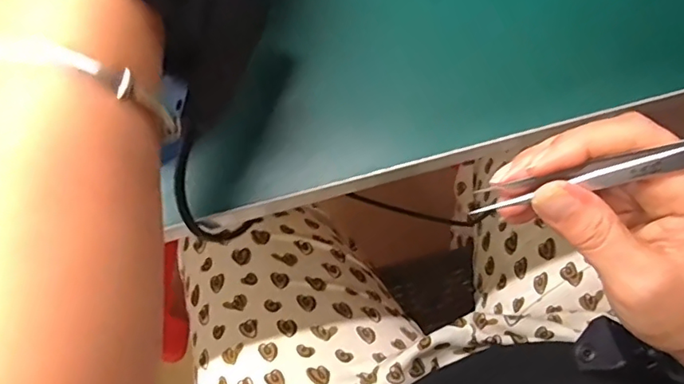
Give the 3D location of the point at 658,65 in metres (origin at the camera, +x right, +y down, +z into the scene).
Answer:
(0.215, -0.085, 0.356)

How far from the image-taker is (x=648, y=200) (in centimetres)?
20.5

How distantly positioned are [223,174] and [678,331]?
0.230 metres

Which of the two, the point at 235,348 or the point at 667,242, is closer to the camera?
the point at 667,242

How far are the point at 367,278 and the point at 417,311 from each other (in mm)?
104

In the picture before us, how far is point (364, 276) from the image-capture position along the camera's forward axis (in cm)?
54.2

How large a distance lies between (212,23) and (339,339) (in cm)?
31.8

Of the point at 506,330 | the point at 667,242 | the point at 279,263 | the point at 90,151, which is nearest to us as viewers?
the point at 90,151

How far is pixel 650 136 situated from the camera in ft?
0.666

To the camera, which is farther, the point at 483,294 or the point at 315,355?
the point at 483,294

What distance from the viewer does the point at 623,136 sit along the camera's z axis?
20.6 centimetres

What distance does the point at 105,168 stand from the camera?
6.88 inches

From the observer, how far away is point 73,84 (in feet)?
0.577

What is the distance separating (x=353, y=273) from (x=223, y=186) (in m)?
0.261

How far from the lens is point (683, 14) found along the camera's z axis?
0.341 meters

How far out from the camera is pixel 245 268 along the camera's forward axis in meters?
0.516

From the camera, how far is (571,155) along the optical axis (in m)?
0.214

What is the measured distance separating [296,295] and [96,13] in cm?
35.1

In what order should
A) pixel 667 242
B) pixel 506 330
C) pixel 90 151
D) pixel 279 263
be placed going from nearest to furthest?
pixel 90 151 < pixel 667 242 < pixel 506 330 < pixel 279 263

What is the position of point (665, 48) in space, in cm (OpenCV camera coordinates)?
(21.7, -9.5, 35.1)

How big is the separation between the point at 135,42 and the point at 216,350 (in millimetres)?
360

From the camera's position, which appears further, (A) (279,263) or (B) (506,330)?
(A) (279,263)

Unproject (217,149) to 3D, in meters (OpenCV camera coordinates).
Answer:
(-0.061, -0.020, 0.280)
